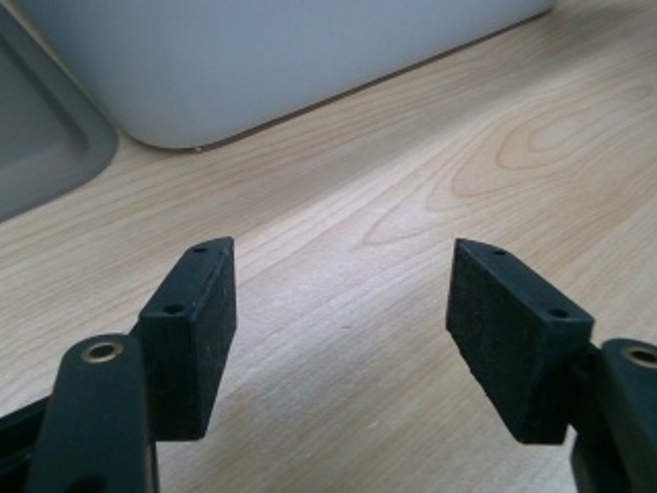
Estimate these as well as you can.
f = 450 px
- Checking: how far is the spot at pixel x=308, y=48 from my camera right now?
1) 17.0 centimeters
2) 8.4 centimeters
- 1
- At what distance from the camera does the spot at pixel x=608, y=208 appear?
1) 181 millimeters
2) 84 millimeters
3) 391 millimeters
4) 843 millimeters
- 1
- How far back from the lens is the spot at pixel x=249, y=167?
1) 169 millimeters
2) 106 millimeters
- 1
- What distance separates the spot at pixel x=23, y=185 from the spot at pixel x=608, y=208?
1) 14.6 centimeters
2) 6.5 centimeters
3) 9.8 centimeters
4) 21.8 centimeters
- 4
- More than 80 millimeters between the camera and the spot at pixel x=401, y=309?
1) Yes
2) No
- 1
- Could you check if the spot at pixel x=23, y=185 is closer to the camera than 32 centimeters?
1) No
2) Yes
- 2
